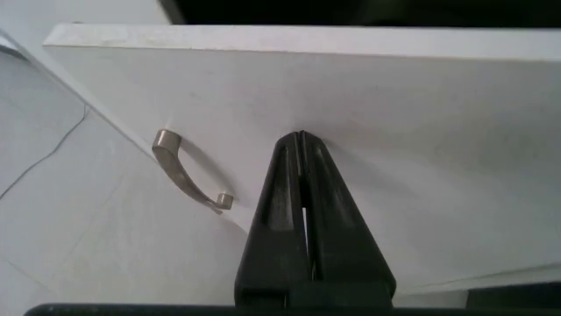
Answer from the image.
The distance from the camera to the spot at (135, 155) comes out to 43.4 in.
In camera coordinates, the spot at (56, 297) has a depth of 34.8 in.
The spot at (56, 297) lies at a distance from the spot at (135, 155) of about 20.0 in.
